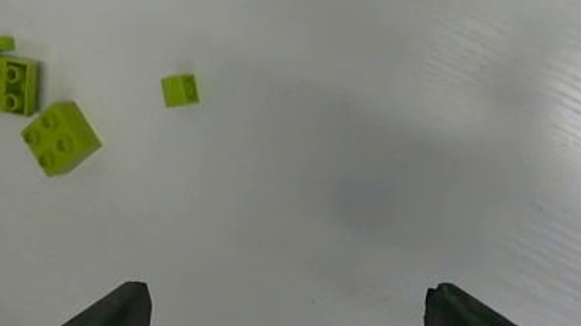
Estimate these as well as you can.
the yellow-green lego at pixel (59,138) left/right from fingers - 0.130 m left.
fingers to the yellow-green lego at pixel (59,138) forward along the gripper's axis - 0.178 m.
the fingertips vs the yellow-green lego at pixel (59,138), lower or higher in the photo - Lower.
